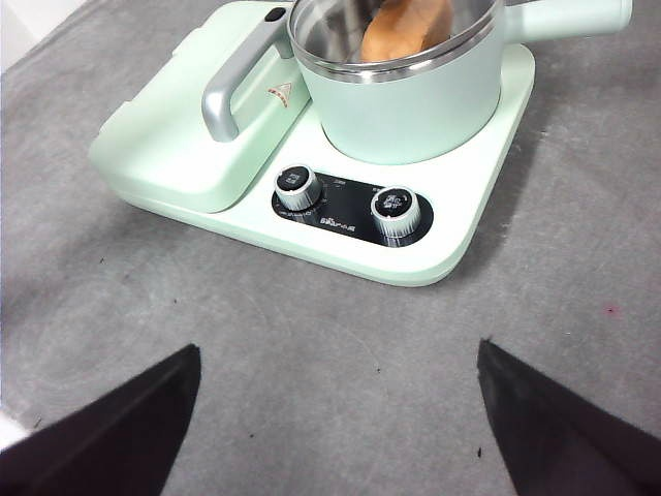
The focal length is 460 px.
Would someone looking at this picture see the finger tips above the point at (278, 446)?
yes
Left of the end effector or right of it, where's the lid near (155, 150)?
left
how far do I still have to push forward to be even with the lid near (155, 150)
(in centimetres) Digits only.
30.2
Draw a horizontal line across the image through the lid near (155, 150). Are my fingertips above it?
no
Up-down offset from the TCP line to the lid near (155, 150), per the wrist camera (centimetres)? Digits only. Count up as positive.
0.4
